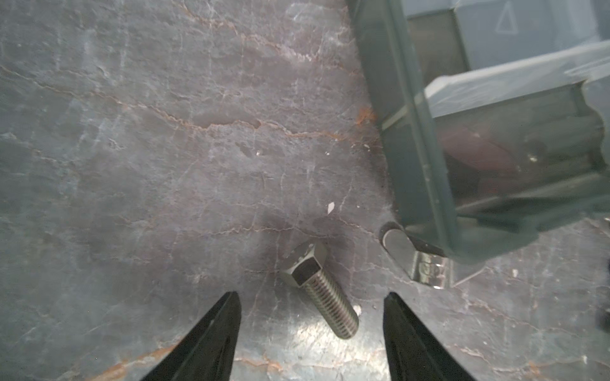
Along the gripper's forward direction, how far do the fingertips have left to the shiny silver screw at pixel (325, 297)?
1.2 centimetres
